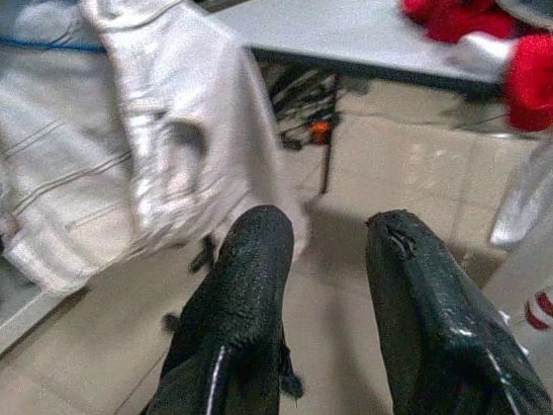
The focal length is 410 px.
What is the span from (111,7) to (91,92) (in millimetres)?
93

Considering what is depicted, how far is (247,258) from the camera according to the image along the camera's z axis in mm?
73

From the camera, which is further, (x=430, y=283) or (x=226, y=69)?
(x=226, y=69)

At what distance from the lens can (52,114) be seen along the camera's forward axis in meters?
0.459

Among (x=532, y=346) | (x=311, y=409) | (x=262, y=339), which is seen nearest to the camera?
(x=262, y=339)

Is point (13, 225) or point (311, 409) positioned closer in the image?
point (13, 225)

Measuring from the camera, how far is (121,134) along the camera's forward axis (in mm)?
465

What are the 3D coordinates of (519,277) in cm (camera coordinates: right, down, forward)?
(24.9, 7.2, 41.3)

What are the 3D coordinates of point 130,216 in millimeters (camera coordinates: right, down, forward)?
(-166, 10, 484)

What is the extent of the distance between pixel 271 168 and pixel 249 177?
1.74 inches

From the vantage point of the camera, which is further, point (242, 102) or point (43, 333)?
point (43, 333)

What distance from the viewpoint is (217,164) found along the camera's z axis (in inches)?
20.87

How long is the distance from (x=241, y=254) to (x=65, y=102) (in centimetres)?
45.8

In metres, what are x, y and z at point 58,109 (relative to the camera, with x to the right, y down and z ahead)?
(-0.237, -0.106, 0.458)

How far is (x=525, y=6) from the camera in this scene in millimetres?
503

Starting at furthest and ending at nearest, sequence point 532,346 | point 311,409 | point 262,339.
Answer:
point 311,409
point 532,346
point 262,339

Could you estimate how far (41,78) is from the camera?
0.442 meters

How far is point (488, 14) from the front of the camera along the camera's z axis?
20.57 inches

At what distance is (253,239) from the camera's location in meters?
0.080

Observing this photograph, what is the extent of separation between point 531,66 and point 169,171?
406 millimetres

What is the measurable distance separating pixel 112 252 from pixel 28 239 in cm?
8.8

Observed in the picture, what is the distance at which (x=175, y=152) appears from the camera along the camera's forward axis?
1.555ft

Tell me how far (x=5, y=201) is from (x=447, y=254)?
499 millimetres
